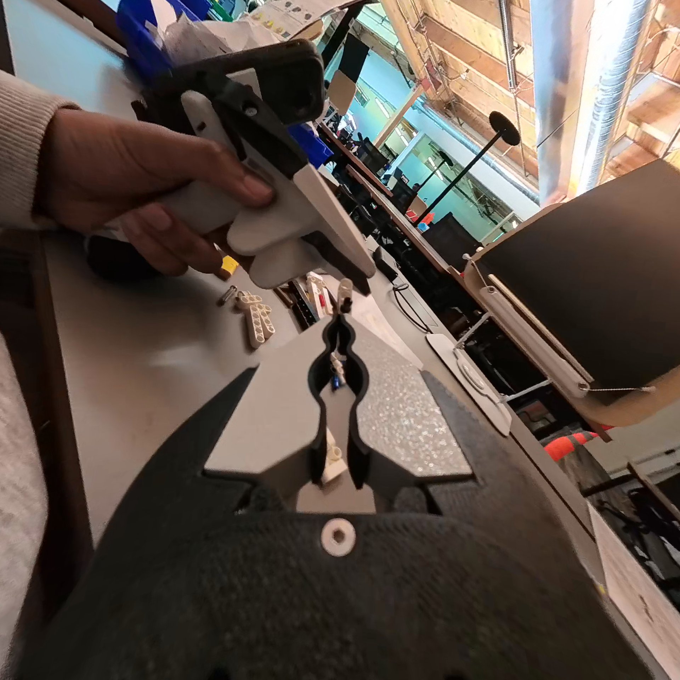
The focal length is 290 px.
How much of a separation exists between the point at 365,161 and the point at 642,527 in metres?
5.299

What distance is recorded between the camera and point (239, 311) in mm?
230

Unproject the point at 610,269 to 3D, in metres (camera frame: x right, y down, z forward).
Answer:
(0.425, -0.111, 0.449)

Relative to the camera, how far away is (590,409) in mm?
409

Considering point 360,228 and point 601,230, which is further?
point 360,228

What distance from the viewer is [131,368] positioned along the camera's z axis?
0.473 feet

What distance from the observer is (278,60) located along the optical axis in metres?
0.187

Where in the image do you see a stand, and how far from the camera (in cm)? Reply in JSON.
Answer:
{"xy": [466, 371], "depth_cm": 56.0}

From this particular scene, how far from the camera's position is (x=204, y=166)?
146mm

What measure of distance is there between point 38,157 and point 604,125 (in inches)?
182.97

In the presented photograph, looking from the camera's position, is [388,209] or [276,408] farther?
[388,209]

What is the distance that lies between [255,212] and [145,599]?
0.510ft

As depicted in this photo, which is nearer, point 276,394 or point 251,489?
point 251,489

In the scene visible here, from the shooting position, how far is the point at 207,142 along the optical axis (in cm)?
14.5

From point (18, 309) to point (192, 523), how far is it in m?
0.153

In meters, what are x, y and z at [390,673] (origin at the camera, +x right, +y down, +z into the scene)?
(0.006, 0.043, 0.037)

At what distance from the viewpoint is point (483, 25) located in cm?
431.6

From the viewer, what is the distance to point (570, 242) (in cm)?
47.3
